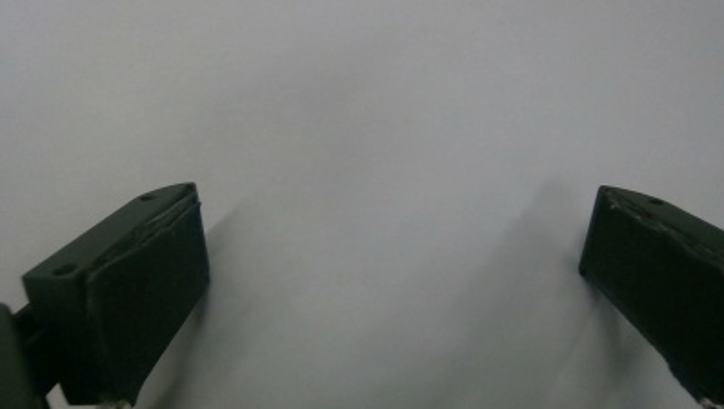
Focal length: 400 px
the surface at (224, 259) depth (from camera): 10.2 centimetres
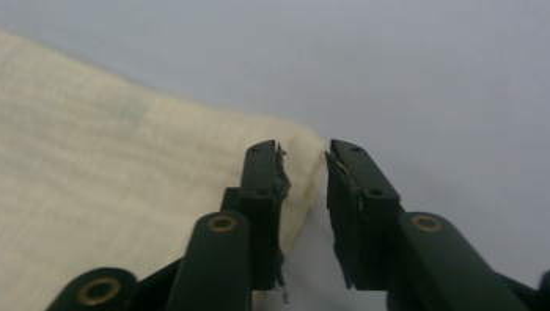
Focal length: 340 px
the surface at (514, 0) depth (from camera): 16.4 centimetres
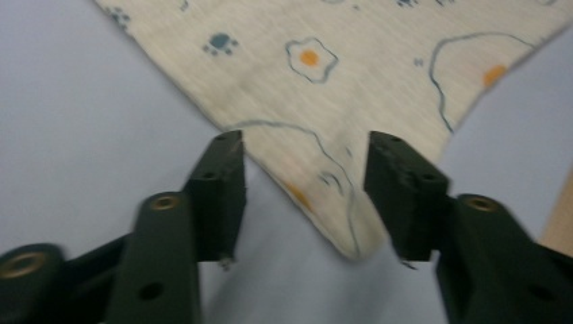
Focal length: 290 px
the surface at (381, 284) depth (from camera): 11.0 centimetres
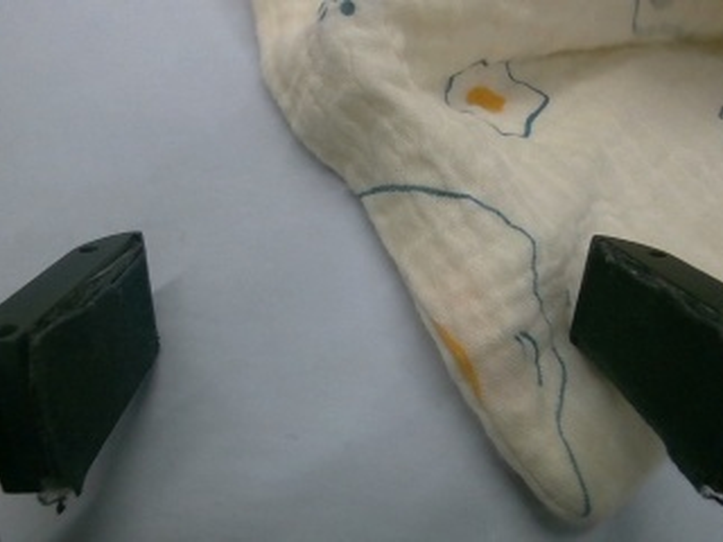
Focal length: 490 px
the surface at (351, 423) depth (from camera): 9.3 centimetres
